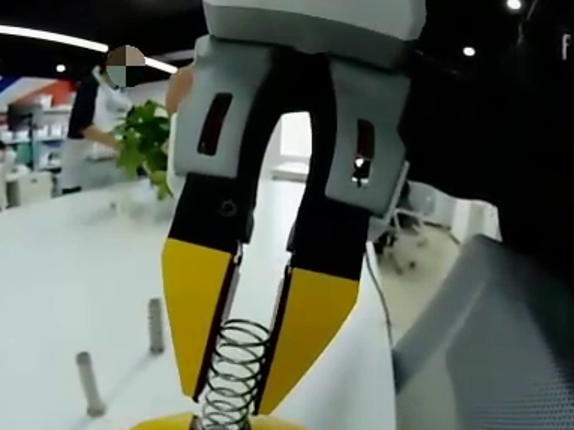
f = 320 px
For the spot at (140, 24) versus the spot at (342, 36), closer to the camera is the spot at (342, 36).
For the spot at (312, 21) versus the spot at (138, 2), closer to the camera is the spot at (312, 21).
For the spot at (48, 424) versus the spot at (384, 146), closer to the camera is the spot at (384, 146).
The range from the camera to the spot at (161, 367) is 25.0 cm.
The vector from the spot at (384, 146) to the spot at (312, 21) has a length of 4.9 cm.
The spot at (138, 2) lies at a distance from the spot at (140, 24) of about 57.3 cm.
